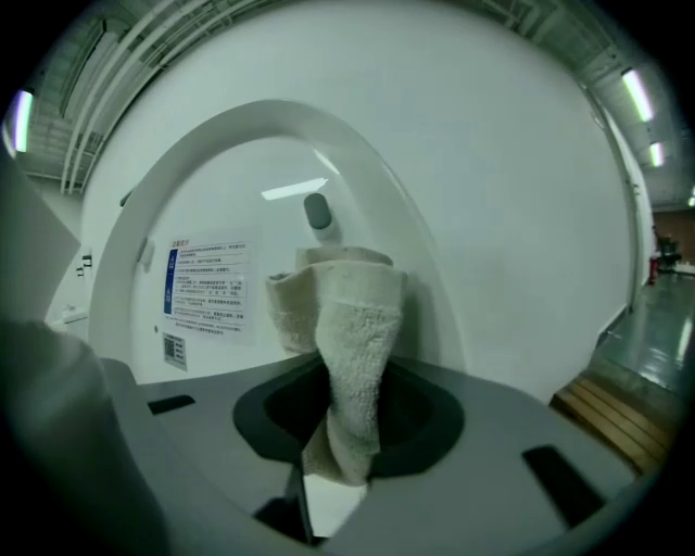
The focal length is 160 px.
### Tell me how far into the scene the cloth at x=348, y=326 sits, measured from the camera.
7.8 centimetres.

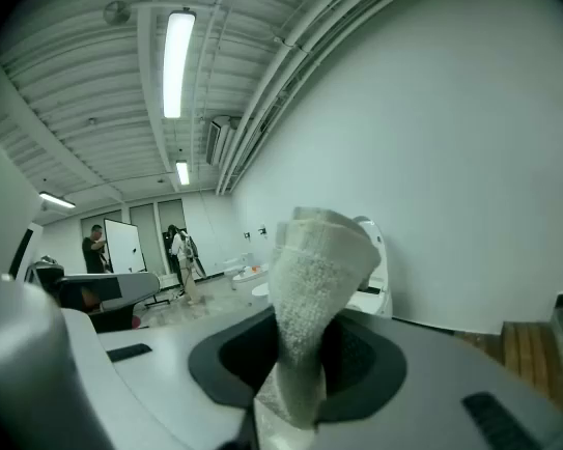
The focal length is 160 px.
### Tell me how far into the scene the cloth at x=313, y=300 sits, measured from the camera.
7.7 centimetres.

